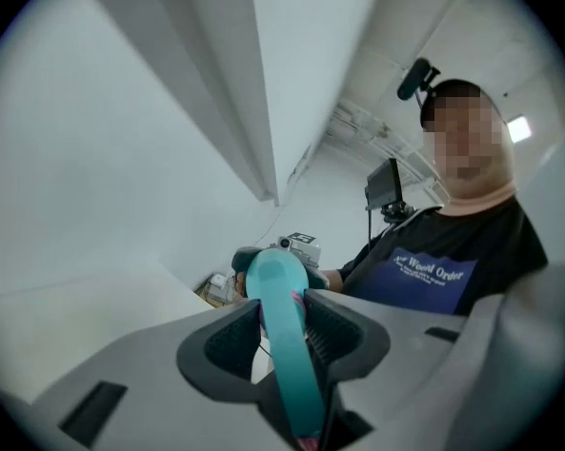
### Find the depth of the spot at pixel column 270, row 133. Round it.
Depth: 19 in.

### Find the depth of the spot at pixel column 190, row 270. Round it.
Depth: 35 in.

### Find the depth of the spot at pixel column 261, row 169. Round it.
Depth: 39 in.

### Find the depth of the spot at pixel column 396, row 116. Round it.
Depth: 53 in.

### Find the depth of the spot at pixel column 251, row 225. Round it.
Depth: 77 in.

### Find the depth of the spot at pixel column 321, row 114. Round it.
Depth: 43 in.

